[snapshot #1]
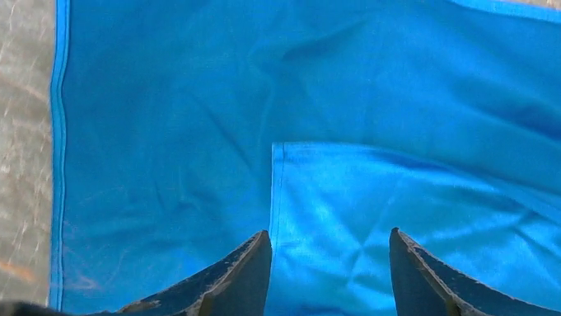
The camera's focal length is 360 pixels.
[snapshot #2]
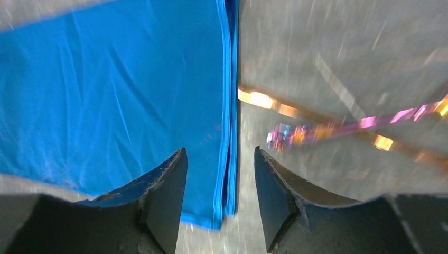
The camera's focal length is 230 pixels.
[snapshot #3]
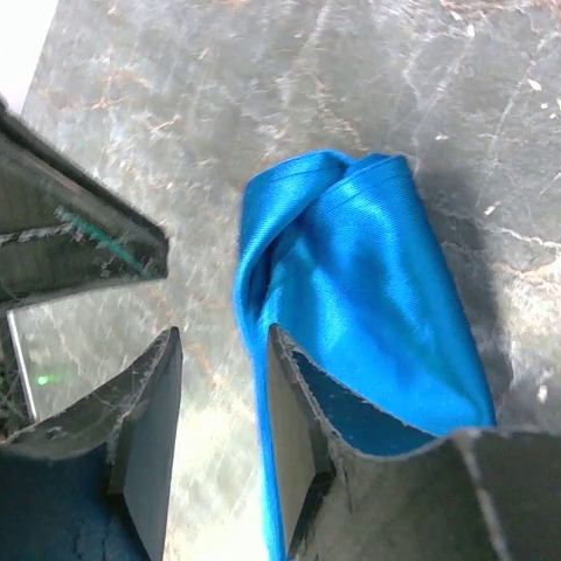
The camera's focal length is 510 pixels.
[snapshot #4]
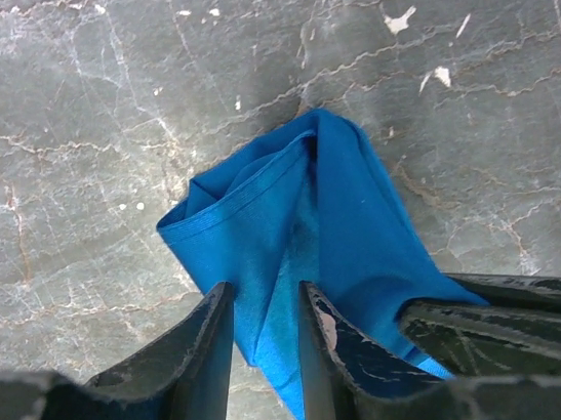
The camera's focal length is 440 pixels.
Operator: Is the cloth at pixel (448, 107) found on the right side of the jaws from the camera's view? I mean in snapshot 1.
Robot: Yes
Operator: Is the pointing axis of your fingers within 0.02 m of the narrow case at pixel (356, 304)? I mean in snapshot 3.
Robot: No
